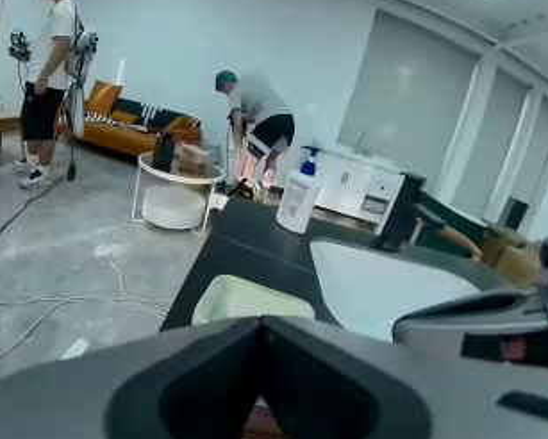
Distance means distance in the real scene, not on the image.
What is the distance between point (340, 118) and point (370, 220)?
3.962 feet

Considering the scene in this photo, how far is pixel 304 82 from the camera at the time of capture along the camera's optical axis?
2773 mm

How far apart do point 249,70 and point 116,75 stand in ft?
5.582

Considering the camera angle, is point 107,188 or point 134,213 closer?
point 134,213

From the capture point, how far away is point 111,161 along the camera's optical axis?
2592 millimetres

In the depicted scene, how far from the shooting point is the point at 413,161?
10.292ft

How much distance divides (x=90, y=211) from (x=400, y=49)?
11.632 feet

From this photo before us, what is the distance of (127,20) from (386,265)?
375.7 centimetres

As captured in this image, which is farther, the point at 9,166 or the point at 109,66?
the point at 109,66

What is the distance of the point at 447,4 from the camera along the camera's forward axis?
7.303 feet

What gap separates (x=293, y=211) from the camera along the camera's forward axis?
0.522 meters

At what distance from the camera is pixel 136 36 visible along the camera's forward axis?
2566 mm

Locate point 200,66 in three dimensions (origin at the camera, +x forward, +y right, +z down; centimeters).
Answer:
(272.0, -83.8, -175.4)

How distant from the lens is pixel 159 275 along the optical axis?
137.4cm

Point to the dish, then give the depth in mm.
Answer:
(252, 302), 289 mm

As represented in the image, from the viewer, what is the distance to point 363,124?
2.981 meters

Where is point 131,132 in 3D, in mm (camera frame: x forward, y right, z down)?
(2519, -1513, -897)
